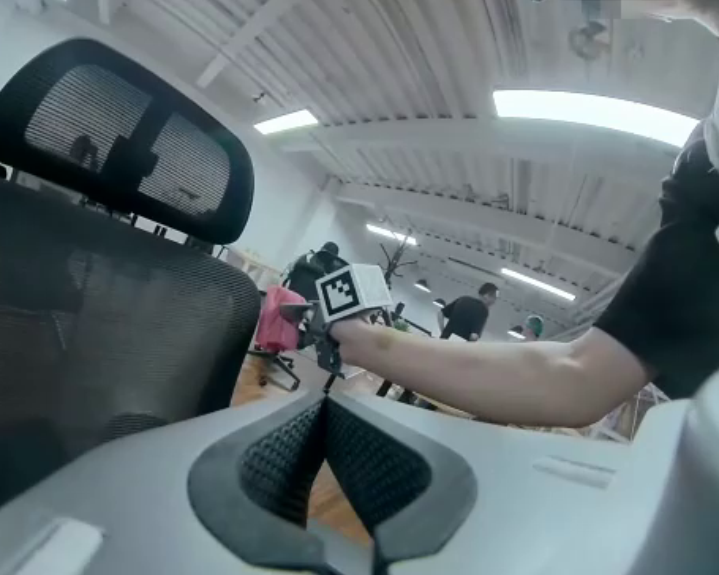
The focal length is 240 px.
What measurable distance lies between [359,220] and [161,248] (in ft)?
15.730

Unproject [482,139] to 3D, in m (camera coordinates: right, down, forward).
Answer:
(1.100, -1.250, 1.788)

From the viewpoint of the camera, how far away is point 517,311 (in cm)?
459.0

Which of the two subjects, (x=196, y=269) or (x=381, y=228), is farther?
(x=381, y=228)

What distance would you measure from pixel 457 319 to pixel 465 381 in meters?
2.266

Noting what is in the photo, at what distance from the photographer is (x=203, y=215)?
0.857 ft

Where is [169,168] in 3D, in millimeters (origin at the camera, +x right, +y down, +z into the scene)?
(-218, -142, 208)

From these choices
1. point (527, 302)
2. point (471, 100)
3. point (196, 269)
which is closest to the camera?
point (196, 269)

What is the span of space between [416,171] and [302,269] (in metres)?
2.447

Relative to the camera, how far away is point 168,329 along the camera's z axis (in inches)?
9.33

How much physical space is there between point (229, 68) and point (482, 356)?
3879 millimetres

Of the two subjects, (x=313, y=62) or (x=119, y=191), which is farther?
(x=313, y=62)

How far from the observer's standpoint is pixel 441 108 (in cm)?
191.6

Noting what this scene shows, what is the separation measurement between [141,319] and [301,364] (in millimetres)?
2543

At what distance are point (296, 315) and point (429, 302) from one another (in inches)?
200.94

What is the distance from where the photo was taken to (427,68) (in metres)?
1.525

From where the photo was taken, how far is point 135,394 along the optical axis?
19.6 centimetres

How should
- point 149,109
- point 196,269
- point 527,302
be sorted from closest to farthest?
1. point 149,109
2. point 196,269
3. point 527,302

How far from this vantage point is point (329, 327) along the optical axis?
326 mm

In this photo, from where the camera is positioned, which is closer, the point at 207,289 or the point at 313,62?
the point at 207,289

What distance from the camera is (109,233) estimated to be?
16.8 centimetres

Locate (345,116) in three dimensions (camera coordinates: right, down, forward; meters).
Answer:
(-0.120, -2.157, 2.608)

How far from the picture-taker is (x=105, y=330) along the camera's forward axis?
168 millimetres
